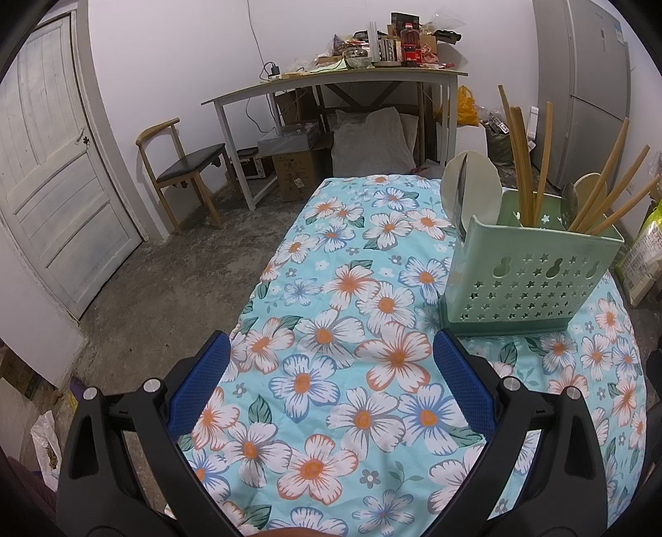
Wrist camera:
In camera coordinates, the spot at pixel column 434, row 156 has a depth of 154.6 cm.
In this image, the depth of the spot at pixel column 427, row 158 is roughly 155.1 cm.
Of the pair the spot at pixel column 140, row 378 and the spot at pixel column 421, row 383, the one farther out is the spot at pixel column 140, row 378.
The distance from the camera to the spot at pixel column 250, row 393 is 21.8 cm.
